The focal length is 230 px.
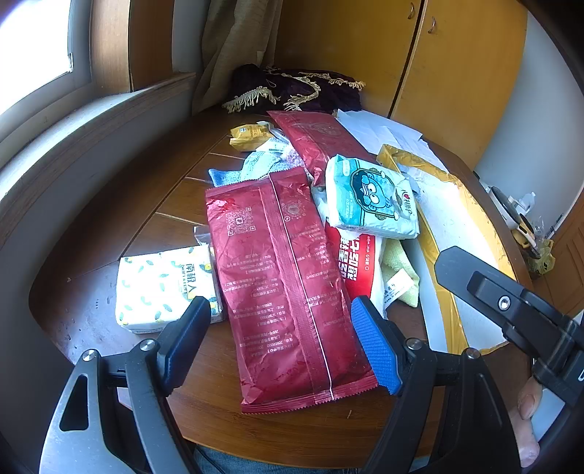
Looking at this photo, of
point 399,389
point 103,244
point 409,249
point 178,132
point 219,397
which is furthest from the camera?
point 178,132

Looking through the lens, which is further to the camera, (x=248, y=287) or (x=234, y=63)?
(x=234, y=63)

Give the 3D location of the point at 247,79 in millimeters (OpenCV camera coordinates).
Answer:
(-67, -317, 360)

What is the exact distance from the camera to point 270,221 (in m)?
0.156

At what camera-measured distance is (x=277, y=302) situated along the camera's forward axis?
0.131 metres

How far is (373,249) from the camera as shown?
15.5cm

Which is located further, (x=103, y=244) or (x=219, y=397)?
(x=103, y=244)

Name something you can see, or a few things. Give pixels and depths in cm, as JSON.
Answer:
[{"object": "long red packet", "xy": [281, 276], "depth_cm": 13.9}]

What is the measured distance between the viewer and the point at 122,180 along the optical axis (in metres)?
0.227

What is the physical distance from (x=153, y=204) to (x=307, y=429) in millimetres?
243

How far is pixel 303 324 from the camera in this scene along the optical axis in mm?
124

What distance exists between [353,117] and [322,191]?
0.443m

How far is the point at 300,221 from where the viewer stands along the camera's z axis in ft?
0.511

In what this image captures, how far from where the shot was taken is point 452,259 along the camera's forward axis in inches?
3.01

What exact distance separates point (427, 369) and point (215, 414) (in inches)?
4.80

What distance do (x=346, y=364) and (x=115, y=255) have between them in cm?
20.2

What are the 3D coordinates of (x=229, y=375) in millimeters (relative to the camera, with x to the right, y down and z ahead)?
(-34, 87, 124)

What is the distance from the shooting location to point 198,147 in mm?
291
